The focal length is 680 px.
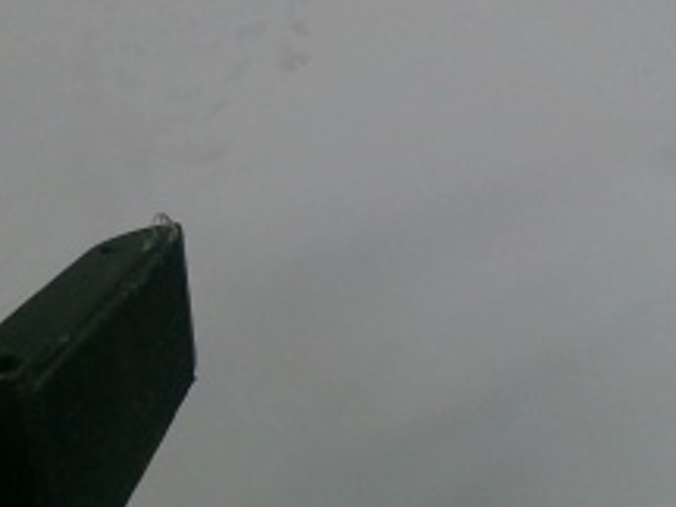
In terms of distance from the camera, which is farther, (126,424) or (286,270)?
(286,270)

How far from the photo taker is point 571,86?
0.235 m

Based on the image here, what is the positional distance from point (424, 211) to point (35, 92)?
0.168 meters

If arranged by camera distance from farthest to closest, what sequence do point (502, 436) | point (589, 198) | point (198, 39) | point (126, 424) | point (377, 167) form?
point (198, 39), point (377, 167), point (589, 198), point (502, 436), point (126, 424)

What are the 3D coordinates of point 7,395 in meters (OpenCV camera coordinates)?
(-0.029, 0.013, 0.065)

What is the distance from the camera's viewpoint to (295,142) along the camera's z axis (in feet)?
0.778

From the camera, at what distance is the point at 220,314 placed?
19.8cm

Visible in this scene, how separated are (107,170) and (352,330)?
11.1 centimetres

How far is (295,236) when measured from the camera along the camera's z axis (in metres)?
0.212

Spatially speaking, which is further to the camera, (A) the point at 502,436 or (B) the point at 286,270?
(B) the point at 286,270

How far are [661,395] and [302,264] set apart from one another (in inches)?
4.11

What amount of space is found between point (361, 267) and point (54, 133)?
0.135 m

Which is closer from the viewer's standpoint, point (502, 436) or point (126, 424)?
point (126, 424)

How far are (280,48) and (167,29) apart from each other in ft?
0.179

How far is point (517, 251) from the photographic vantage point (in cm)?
19.5

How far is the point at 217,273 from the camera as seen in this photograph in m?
0.207

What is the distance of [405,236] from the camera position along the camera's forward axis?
8.07 inches

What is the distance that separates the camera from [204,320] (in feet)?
0.647

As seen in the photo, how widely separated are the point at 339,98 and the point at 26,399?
0.199 meters

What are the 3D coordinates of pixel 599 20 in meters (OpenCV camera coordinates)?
(0.104, -0.093, 0.256)

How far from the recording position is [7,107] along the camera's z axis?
273 mm

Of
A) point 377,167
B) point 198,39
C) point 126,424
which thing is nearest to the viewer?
point 126,424

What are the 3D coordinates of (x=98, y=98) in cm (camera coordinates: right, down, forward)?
(-9.2, -6.0, 26.9)
